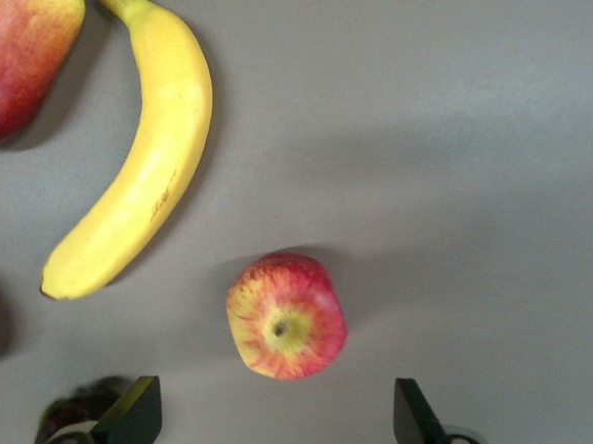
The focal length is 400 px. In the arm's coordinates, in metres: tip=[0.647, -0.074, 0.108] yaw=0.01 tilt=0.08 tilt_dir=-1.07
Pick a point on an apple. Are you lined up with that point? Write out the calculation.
Apple: at (286, 317)
Going straight down, the gripper lands at: (279, 348)
Error right in the image ≈ 0.003 m
Error up in the image ≈ 0.017 m
Image right, in the arm's axes = (cos(yaw), sin(yaw)) = (cos(0.01), sin(0.01)) = (1.000, 0.010)
Image up, in the arm's axes = (-sin(yaw), cos(yaw)) = (-0.010, 1.000)
Move = error right × image right + error up × image up = 0.003 × (1.000, 0.010) + 0.017 × (-0.010, 1.000) = (0.003, 0.017) m
Goal = tip + move = (0.647, -0.074) + (0.003, 0.017) = (0.650, -0.057) m
Length of the move = √(0.003² + 0.017²) = 0.017 m
Lined up (within 0.02 m)? 0.017 < 0.02, so yes
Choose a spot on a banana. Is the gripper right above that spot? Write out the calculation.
Banana: at (140, 173)
Going straight down, the gripper lands at: (279, 348)
Error right in the image ≈ -0.074 m
Error up in the image ≈ 0.096 m
Image right, in the arm's axes = (cos(yaw), sin(yaw)) = (cos(0.01), sin(0.01)) = (1.000, 0.010)
Image up, in the arm's axes = (-sin(yaw), cos(yaw)) = (-0.010, 1.000)
Move = error right × image right + error up × image up = -0.074 × (1.000, 0.010) + 0.096 × (-0.010, 1.000) = (-0.075, 0.095) m
Goal = tip + move = (0.647, -0.074) + (-0.075, 0.095) = (0.572, 0.021) m
Length of the move = √((-0.075)² + 0.095²) = 0.121 m
Lined up (within 0.02 m)? 0.121 ≥ 0.02, so no
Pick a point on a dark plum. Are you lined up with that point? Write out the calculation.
Dark plum: at (65, 411)
Going straight down, the gripper lands at: (279, 348)
Error right in the image ≈ -0.136 m
Error up in the image ≈ -0.049 m
Image right, in the arm's axes = (cos(yaw), sin(yaw)) = (cos(0.01), sin(0.01)) = (1.000, 0.010)
Image up, in the arm's axes = (-sin(yaw), cos(yaw)) = (-0.010, 1.000)
Move = error right × image right + error up × image up = -0.136 × (1.000, 0.010) + (-0.049) × (-0.010, 1.000) = (-0.136, -0.050) m
Goal = tip + move = (0.647, -0.074) + (-0.136, -0.050) = (0.511, -0.124) m
Length of the move = √((-0.136)² + (-0.050)²) = 0.145 m
Lined up (within 0.02 m)? 0.145 ≥ 0.02, so no
